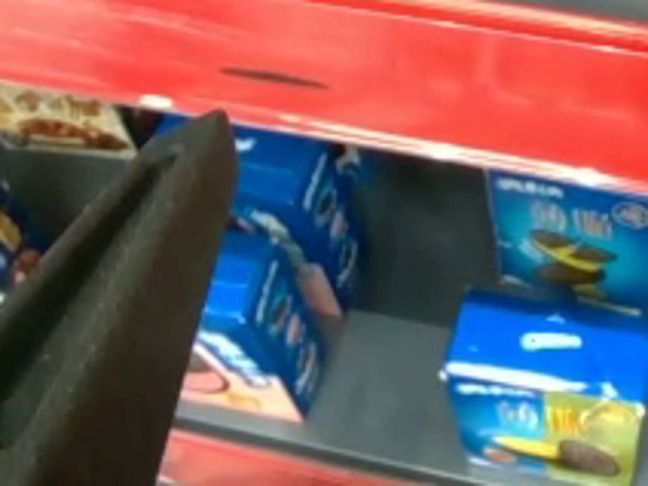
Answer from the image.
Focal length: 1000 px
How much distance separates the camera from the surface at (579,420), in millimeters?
464 millimeters
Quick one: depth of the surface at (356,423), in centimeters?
58.3 centimeters
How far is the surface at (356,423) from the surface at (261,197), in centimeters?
14.5 centimeters
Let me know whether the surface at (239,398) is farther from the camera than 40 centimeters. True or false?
true
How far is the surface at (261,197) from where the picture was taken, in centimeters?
53.1 centimeters
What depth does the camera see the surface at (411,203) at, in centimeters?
64.4 centimeters
